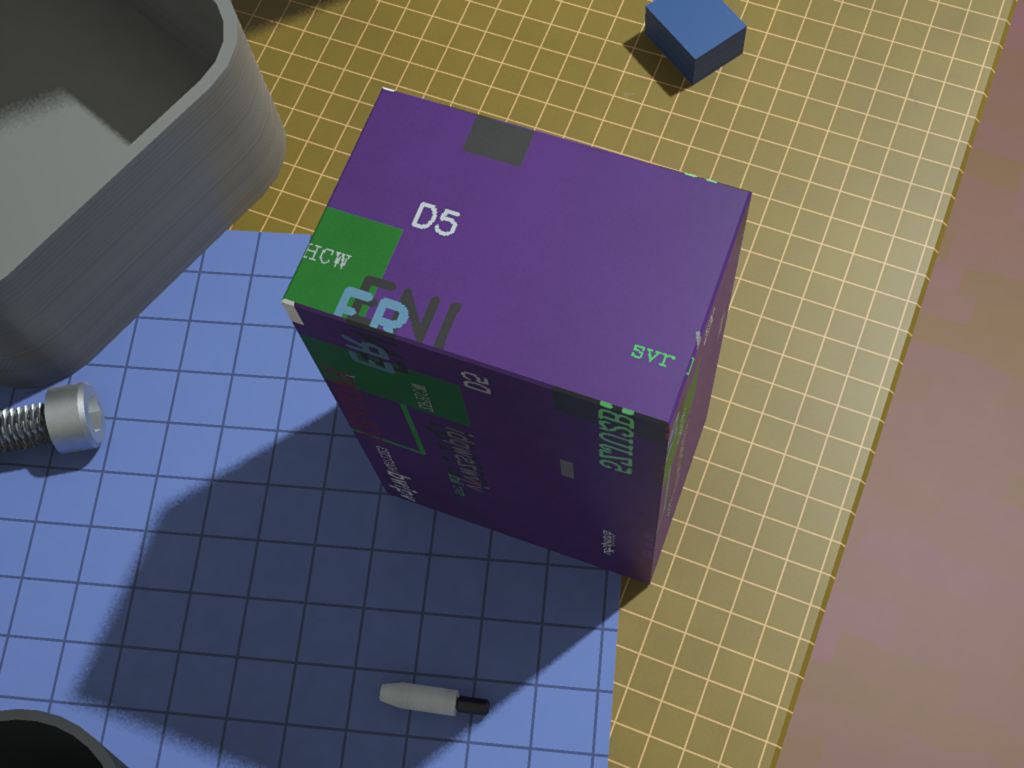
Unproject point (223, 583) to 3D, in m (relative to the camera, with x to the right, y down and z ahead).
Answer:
(-0.102, 0.071, 0.460)

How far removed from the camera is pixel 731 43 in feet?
1.686

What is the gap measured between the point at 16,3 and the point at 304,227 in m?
0.173

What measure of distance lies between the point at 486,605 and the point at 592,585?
3.8 centimetres

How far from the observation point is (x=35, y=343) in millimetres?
464

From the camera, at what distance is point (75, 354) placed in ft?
1.594

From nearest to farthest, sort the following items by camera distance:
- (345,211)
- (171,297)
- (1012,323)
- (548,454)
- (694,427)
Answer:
(345,211), (548,454), (694,427), (171,297), (1012,323)

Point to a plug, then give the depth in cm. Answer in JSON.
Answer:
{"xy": [432, 699], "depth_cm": 43.2}

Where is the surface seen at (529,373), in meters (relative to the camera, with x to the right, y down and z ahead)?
(0.004, -0.002, 0.304)

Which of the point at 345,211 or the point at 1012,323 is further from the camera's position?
the point at 1012,323

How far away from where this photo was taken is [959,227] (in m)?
1.270

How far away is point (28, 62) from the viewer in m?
0.546

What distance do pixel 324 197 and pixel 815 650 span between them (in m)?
0.767

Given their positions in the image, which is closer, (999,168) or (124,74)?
(124,74)

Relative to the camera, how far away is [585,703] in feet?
1.431

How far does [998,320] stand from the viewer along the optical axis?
4.041 ft

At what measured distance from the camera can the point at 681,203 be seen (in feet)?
1.041

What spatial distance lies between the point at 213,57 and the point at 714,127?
203 millimetres
